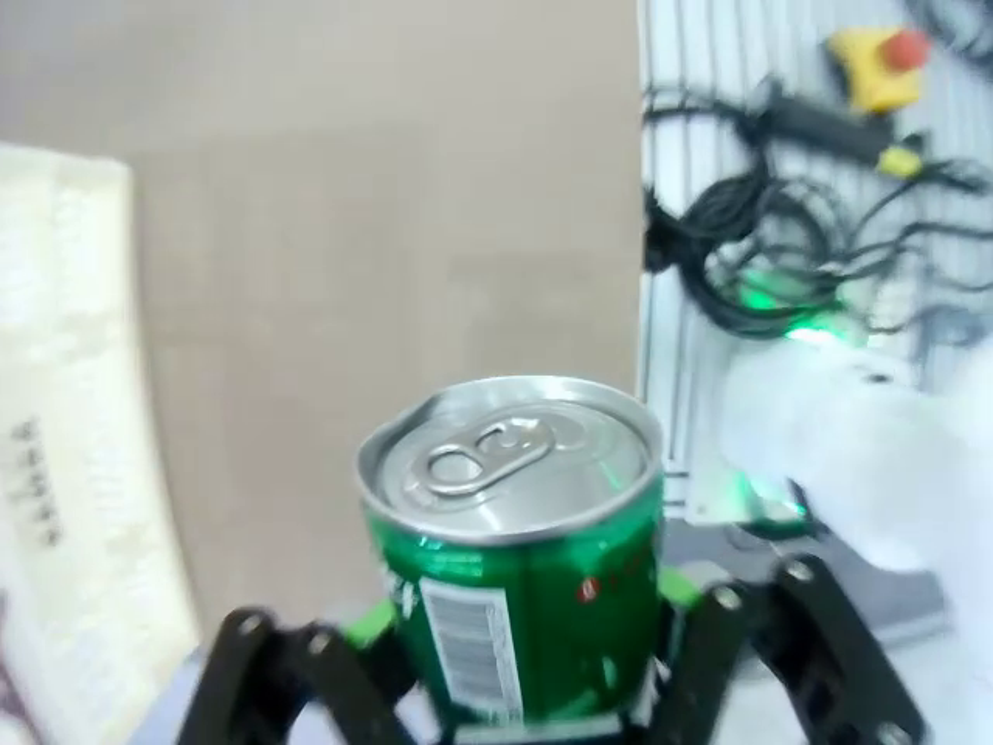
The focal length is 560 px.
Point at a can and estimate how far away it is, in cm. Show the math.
Position in the image: (512, 489)
Opposite edges: (379, 550), (657, 550)
Size in the image = 657 - 379 = 278 px
True size ≈ 5.1 cm
Distance from the camera = focal length × true size / size in the image = 560 × 5.1 / 278 = 10.3 cm
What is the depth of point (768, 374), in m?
0.41
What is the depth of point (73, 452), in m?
0.26
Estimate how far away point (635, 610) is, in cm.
9.8
